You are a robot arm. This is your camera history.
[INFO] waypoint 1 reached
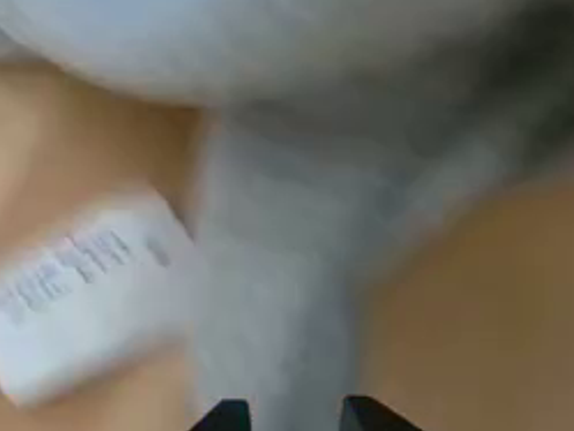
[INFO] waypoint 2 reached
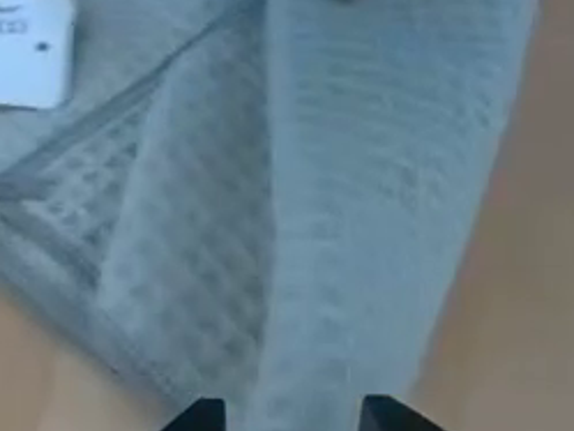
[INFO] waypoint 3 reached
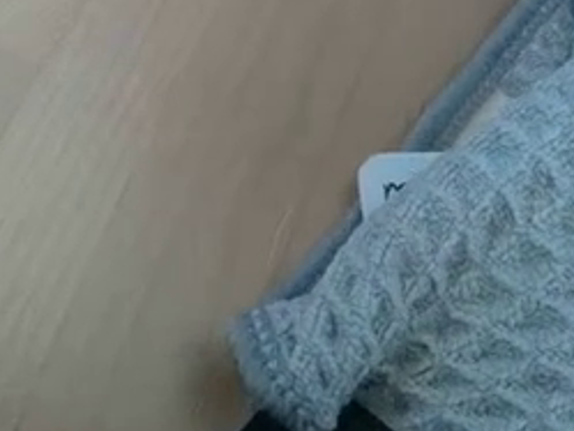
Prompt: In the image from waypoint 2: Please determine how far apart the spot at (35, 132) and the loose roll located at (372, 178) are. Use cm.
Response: 9.3

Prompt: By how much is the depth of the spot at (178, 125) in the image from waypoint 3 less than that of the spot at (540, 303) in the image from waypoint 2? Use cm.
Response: 6.4

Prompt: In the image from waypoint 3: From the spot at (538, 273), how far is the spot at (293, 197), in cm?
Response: 3.7

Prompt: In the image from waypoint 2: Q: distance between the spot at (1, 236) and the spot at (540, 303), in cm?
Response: 13.1

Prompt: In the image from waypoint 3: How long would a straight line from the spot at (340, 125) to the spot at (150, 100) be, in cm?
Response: 3.1

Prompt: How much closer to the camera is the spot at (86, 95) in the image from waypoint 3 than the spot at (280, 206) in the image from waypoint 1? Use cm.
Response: 5.7

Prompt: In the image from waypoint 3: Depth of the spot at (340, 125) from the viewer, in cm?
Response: 12.3

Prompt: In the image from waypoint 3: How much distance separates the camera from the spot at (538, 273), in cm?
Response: 10.3

